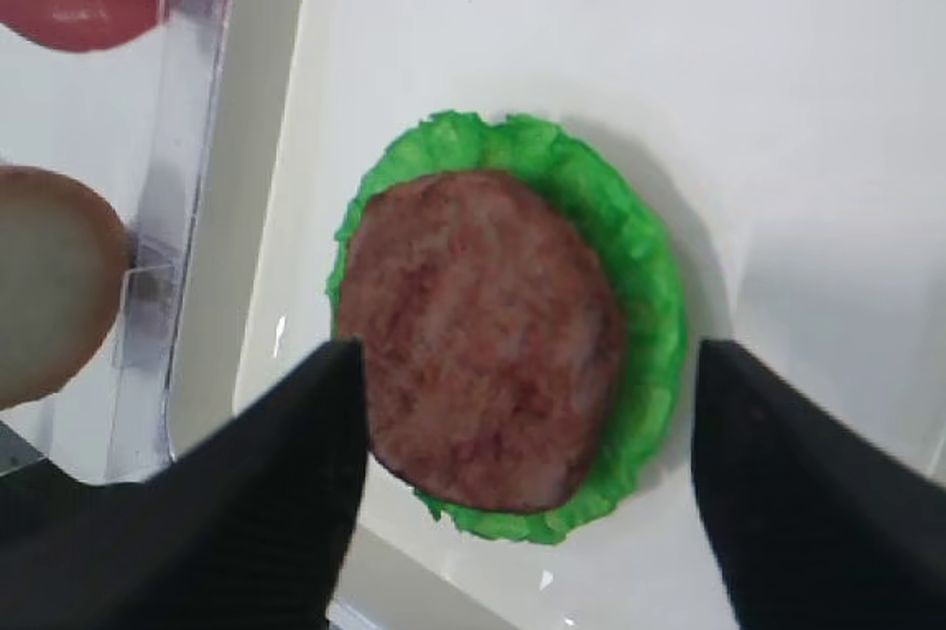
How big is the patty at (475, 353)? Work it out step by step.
Actual size ≈ 8.4 cm
Edge pixels: (450, 500), (506, 172)
Apparent size = √((506 − 450)² + (500 − 172)²) = 333 px
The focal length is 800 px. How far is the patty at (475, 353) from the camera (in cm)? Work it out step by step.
Distance from the camera = focal length × actual size / apparent size = 800 × 8.4 / 333 = 20.2 cm
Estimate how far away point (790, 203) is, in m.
0.207
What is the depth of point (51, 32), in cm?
26.9
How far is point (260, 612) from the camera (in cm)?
6.8
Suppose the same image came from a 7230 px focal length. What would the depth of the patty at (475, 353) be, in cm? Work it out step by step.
Distance from the camera = focal length × actual size / apparent size = 7230 × 8.4 / 333 = 182.4 cm
